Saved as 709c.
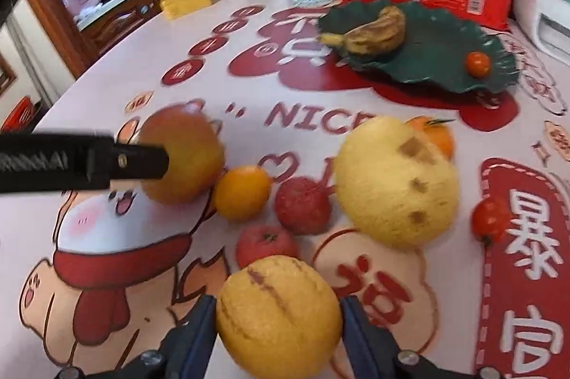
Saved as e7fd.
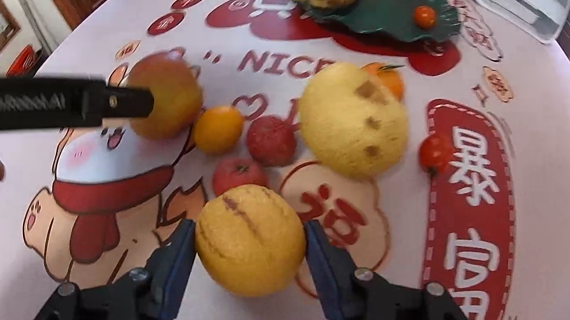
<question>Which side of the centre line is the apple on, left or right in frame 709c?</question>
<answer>left</answer>
